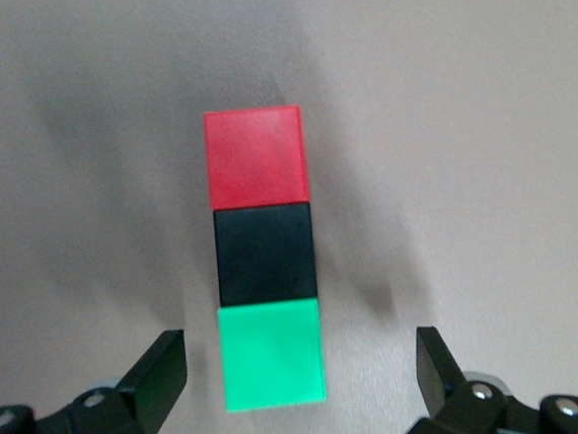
Looking through the camera, the green cube is about 5 inches away.
